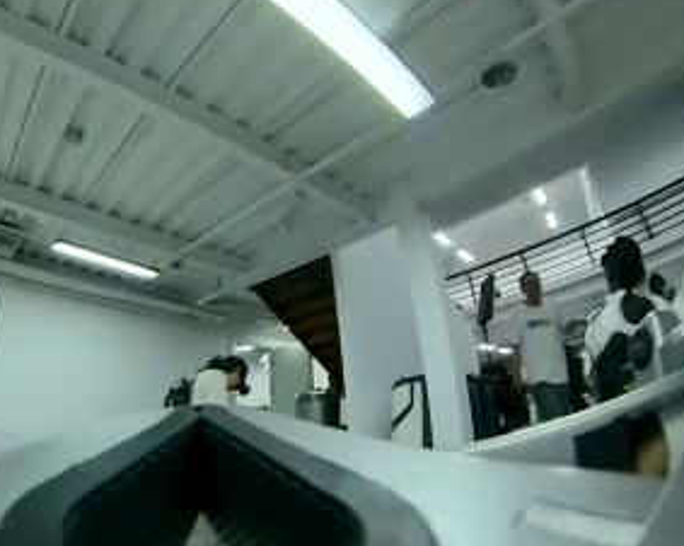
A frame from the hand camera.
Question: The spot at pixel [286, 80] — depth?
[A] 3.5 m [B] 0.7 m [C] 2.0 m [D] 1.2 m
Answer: C

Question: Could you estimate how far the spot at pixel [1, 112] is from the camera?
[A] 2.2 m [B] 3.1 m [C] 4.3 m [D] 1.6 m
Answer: D

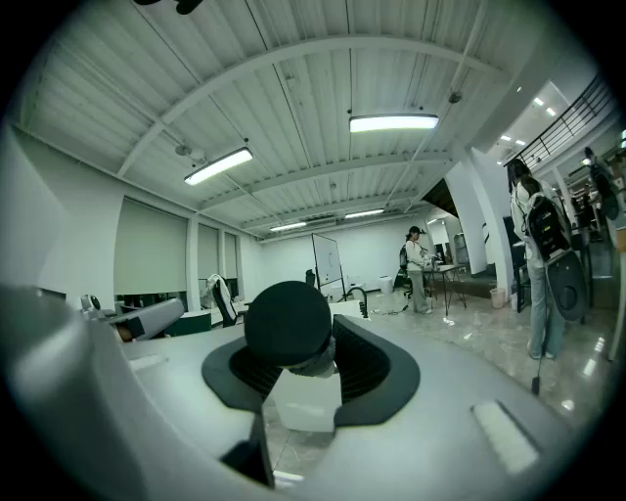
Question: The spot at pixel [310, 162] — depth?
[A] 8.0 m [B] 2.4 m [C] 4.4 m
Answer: B

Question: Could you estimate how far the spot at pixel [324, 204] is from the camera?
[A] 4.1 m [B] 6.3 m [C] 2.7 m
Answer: A

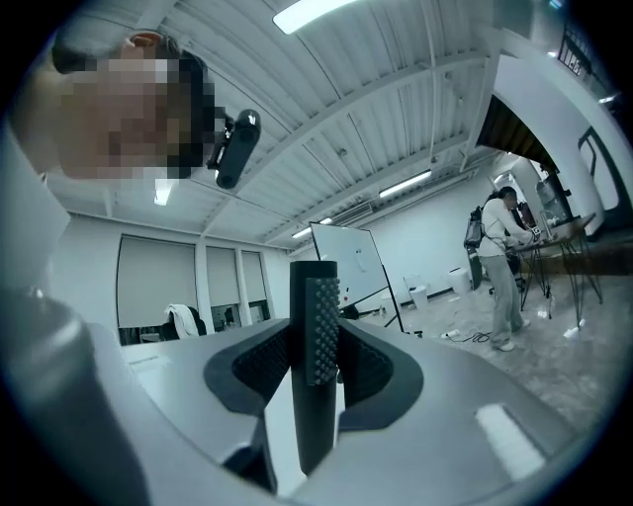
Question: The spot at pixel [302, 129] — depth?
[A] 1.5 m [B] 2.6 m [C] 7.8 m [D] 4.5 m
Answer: A

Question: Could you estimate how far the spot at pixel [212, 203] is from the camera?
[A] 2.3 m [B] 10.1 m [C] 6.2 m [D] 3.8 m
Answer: A

